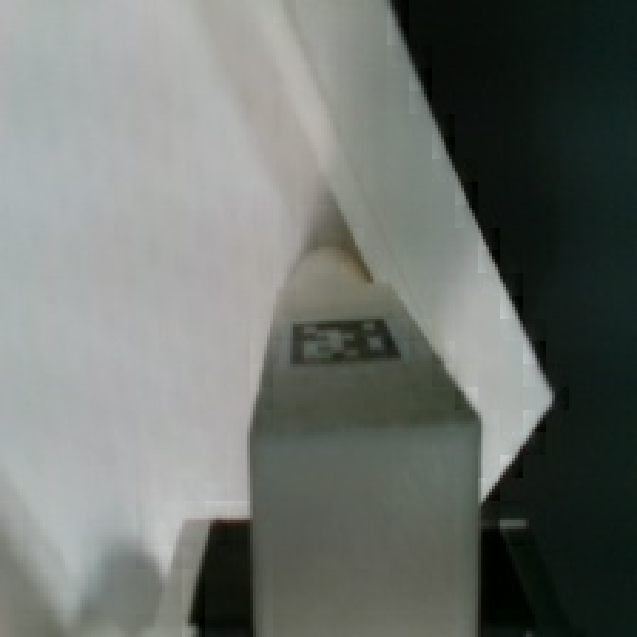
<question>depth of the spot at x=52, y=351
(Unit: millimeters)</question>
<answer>153 millimeters</answer>
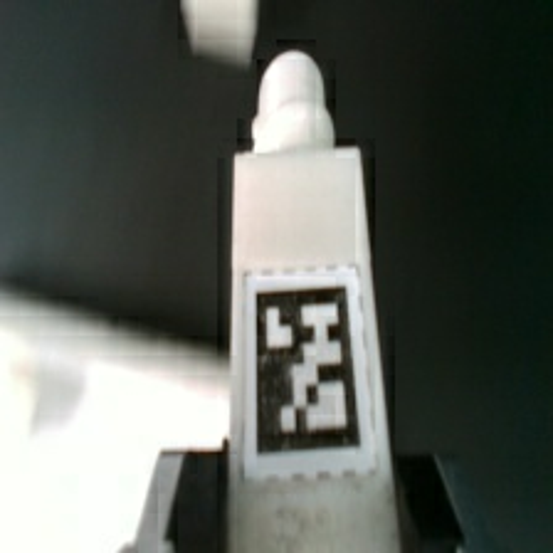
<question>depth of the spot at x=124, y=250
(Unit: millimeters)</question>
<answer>198 millimeters</answer>
